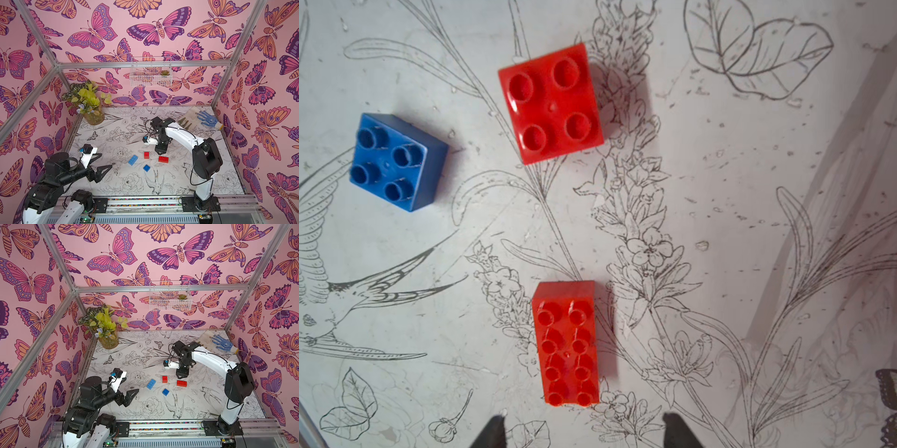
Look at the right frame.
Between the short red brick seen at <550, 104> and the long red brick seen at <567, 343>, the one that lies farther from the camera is the long red brick.
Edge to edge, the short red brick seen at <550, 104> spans 3.1 cm.
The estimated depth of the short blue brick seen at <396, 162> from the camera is 13.9 cm.
